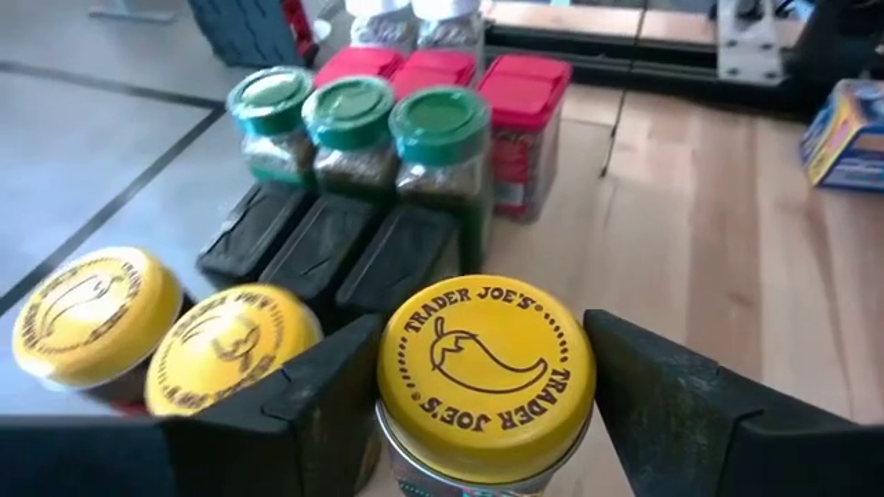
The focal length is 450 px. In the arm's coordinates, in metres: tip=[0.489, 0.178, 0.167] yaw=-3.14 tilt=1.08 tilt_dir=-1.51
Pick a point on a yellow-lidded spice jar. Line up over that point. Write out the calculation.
Yellow-lidded spice jar: at (486, 365)
Where the gripper would land: (486, 331)
Error right in the image ≈ 0.000 m
Error up in the image ≈ -0.017 m
Image right, in the arm's axes = (cos(yaw), sin(yaw)) = (cos(-3.14), sin(-3.14)) = (-1.000, -0.002)
Image up, in the arm's axes = (-sin(yaw), cos(yaw)) = (0.002, -1.000)
Move = error right × image right + error up × image up = 0.000 × (-1.000, -0.002) + (-0.017) × (0.002, -1.000) = (0.000, 0.017) m
Target = tip + move = (0.489, 0.178) + (0.000, 0.017) = (0.489, 0.195) m
Length of the move = √(0.000² + 0.017²) = 0.017 m
Already lined up (within 0.02 m)? 0.017 < 0.02, so yes
